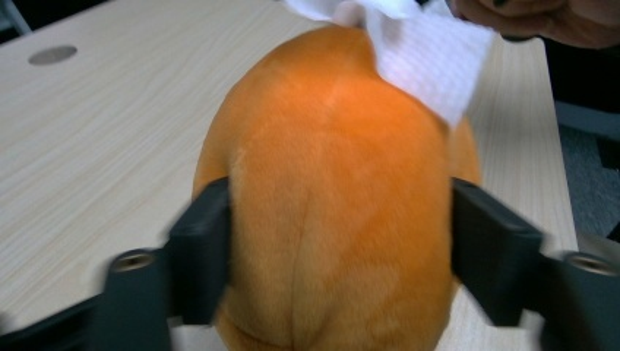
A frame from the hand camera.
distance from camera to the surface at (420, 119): 8 centimeters
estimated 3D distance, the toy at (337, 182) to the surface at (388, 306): 3 centimeters
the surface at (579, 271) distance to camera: 6 centimeters
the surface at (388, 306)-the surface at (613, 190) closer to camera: the surface at (388, 306)
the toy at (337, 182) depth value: 7 centimeters
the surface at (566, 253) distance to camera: 7 centimeters
